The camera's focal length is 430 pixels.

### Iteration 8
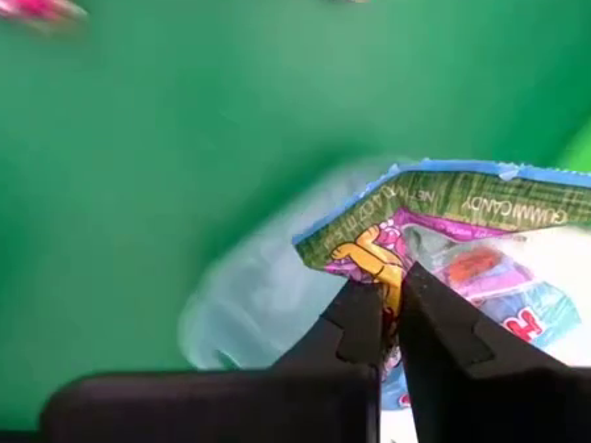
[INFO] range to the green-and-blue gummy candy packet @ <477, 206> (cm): 9.7
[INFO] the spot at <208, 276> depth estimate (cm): 26.8
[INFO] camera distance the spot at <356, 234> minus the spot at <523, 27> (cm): -15.4

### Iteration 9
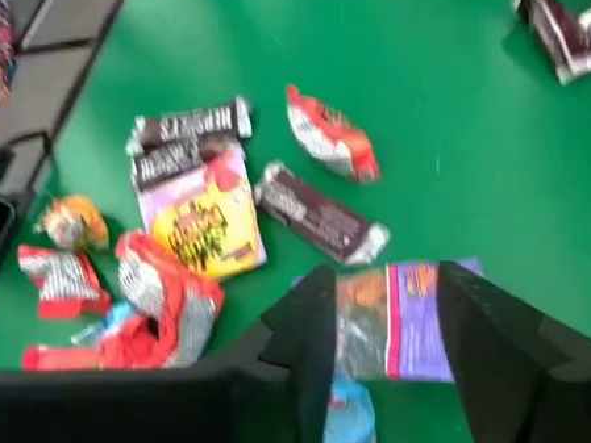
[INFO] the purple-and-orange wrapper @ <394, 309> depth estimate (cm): 18.2
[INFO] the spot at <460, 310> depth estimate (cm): 8.5
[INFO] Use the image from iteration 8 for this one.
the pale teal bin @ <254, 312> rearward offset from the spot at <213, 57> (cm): 4.5
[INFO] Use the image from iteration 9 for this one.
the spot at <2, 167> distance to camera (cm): 32.7
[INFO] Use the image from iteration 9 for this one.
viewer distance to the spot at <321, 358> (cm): 8.0
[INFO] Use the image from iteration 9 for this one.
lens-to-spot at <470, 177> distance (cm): 22.9
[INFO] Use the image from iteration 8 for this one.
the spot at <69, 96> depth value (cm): 22.7
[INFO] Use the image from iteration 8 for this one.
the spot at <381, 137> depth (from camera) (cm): 26.0
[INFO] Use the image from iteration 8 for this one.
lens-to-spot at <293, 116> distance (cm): 24.8
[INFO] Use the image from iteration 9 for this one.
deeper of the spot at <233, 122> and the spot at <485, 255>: spot at <233, 122>
